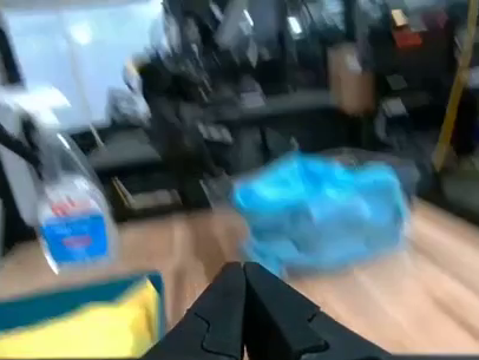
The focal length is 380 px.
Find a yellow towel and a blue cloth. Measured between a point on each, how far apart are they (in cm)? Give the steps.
Yellow towel: pixel (106, 331), depth ≈ 32.2 cm
Blue cloth: pixel (322, 210), depth ≈ 44.3 cm
Offset across the image ≈ 24.1 cm
Depth offset = 44.3 - 32.2 = 12.1 cm
Total distance = √(offset across the image² + depth offset²) = √(24.1² + 12.1²) = 27.0 cm
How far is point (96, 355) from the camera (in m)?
0.294
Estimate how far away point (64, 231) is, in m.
0.583
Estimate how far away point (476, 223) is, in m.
0.524
